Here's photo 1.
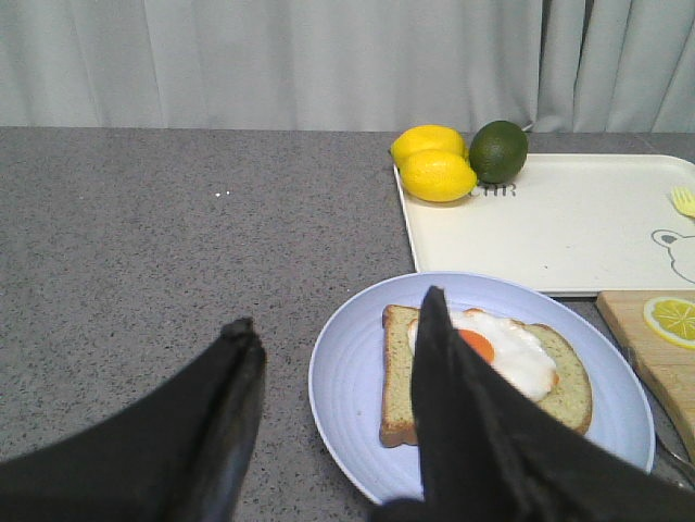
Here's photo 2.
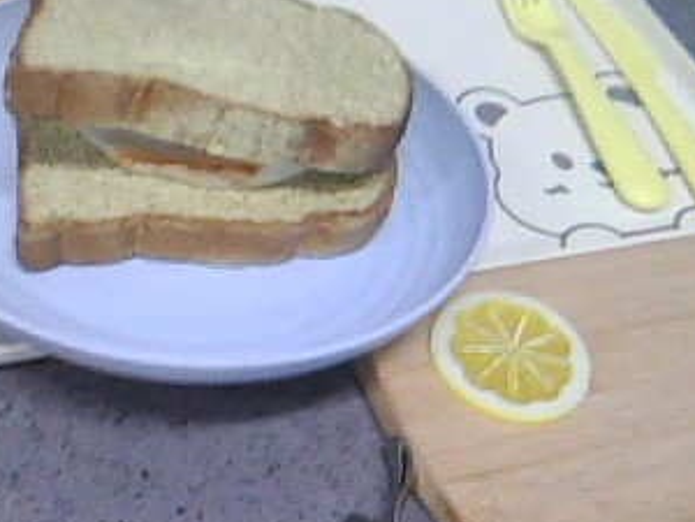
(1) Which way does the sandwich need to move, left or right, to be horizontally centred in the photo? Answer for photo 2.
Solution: right
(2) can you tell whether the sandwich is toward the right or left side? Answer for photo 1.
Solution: right
